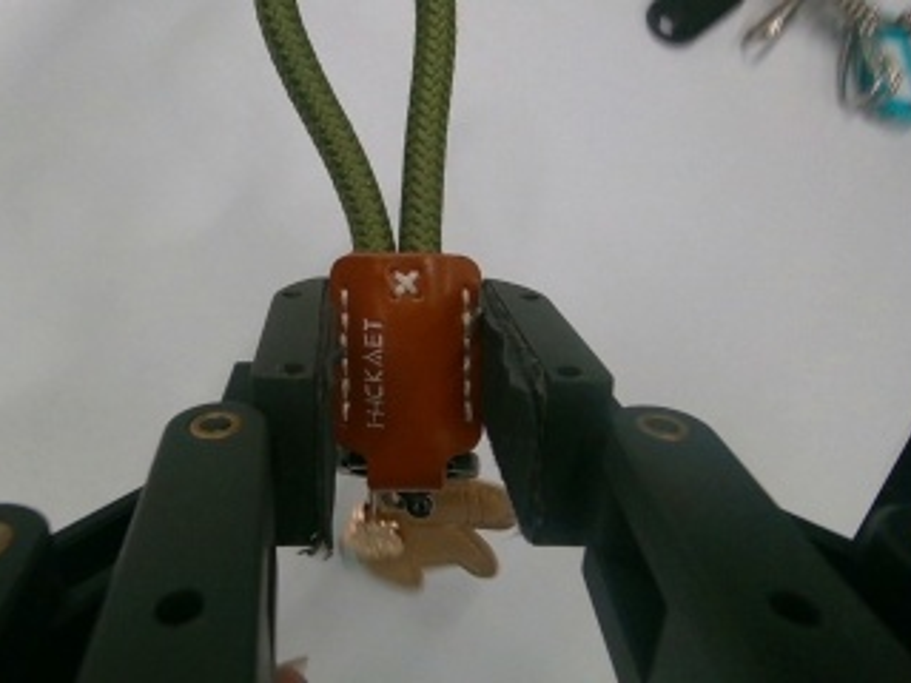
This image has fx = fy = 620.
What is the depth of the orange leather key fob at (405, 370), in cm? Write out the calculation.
Physical span ≈ 3.7 cm
Endpoints: (405, 254), (405, 490)
Span in the image = 490 - 254 = 236 px
Distance = focal length * physical span / span in the image = 620 * 3.7 / 236 = 9.7 cm
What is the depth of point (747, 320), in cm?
21.1
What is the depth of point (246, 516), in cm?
6.0
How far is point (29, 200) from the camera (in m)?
0.19
